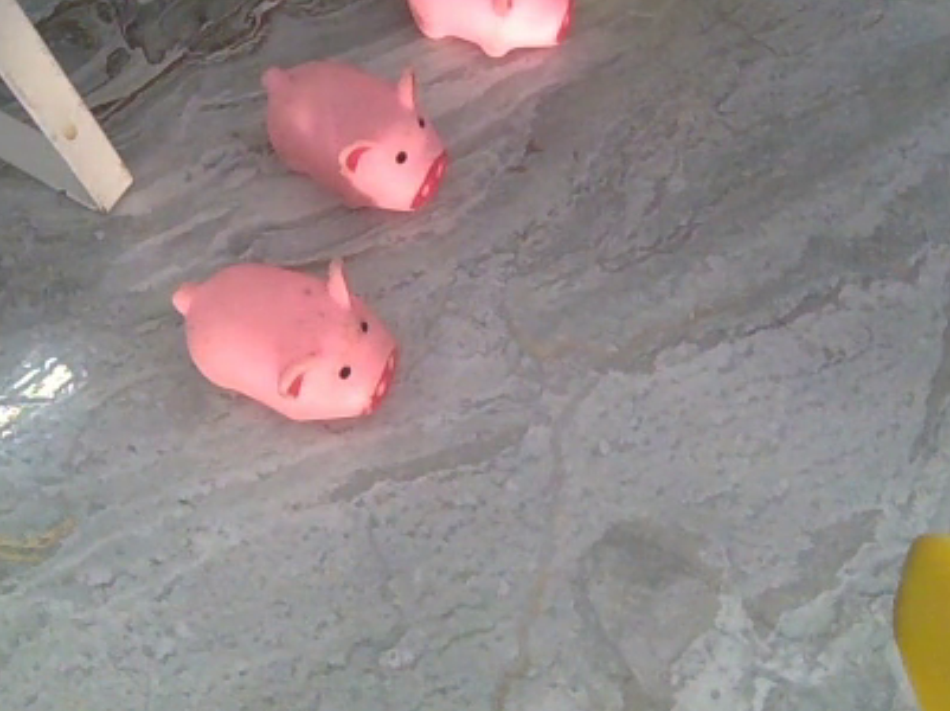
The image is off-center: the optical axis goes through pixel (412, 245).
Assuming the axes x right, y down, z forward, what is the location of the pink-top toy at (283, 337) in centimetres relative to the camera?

(-2.8, 2.0, 19.9)

